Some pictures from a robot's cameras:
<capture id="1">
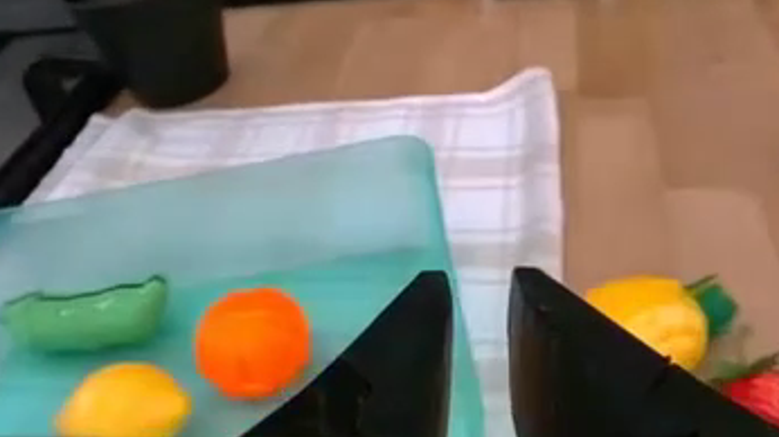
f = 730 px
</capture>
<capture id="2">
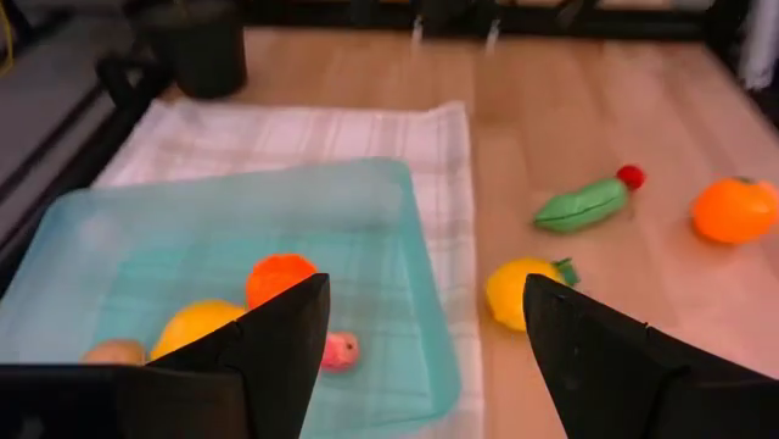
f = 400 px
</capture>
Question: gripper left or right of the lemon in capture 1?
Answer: Right.

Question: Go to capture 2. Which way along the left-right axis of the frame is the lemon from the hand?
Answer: Right.

